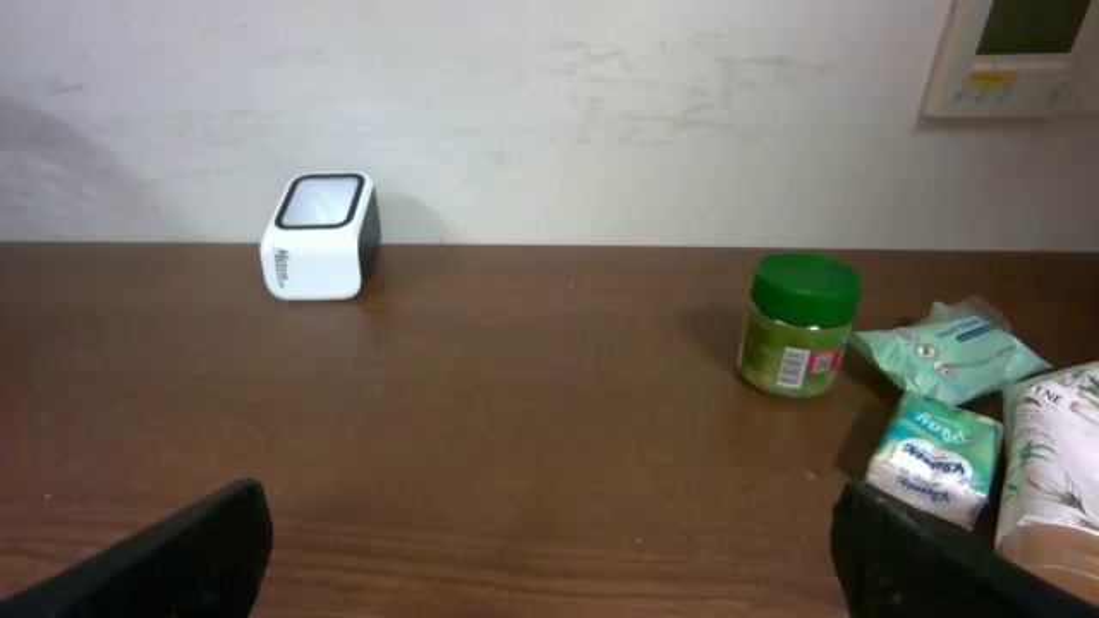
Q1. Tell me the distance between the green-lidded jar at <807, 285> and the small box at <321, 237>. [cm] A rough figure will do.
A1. They're about 40cm apart.

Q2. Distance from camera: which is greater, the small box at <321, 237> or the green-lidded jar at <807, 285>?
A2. I'd go with the small box.

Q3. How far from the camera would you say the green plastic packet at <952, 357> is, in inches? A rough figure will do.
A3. About 14in.

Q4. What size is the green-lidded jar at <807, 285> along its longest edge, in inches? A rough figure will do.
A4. 4in end to end.

